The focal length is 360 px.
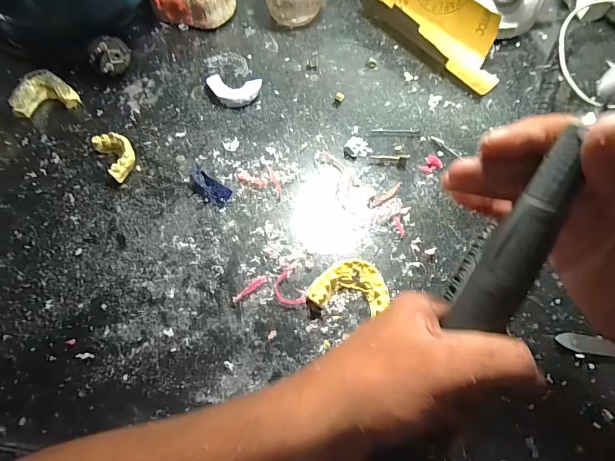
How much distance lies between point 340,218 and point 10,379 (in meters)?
0.276

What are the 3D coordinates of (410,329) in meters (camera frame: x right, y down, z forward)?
(0.053, 0.051, 0.189)

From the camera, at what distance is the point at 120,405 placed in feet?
0.785

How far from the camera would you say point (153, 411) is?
239 millimetres

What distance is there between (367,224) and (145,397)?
215mm

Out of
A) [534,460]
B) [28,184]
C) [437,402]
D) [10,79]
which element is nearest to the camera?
[437,402]

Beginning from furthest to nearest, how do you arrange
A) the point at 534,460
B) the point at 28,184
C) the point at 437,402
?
the point at 28,184 → the point at 534,460 → the point at 437,402

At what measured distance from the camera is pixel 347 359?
18.7 centimetres

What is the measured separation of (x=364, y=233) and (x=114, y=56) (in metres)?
0.304

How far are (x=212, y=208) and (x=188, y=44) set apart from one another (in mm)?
219

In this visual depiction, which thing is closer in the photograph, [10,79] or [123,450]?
[123,450]

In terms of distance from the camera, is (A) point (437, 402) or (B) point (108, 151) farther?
(B) point (108, 151)

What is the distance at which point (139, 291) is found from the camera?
274mm

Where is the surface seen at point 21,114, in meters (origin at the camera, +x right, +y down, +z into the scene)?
(-0.283, -0.114, 0.339)

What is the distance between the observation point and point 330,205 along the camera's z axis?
1.034ft

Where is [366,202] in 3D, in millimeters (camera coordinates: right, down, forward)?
(51, -25, 319)

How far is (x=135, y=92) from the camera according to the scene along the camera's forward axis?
0.365 metres

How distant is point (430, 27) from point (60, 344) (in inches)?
18.67

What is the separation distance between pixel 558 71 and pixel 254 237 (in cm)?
35.3

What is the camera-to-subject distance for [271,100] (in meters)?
0.365

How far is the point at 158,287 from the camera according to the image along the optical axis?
0.276 m

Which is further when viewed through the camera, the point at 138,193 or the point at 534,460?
the point at 138,193

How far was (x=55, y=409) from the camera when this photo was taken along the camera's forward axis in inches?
9.43
